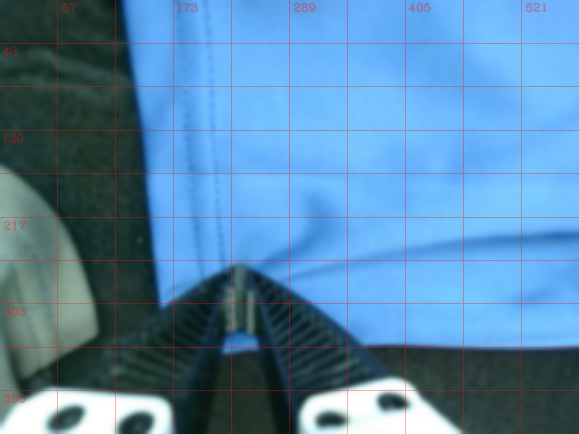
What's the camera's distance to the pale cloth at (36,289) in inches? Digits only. 4.9
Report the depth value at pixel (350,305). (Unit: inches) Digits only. 5.0
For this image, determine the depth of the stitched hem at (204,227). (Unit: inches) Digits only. 4.7
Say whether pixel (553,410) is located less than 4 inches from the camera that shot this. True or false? False.
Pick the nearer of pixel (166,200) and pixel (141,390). pixel (141,390)
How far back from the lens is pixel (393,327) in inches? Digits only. 5.0
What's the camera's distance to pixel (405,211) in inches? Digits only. 4.7
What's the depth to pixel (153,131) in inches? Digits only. 4.6
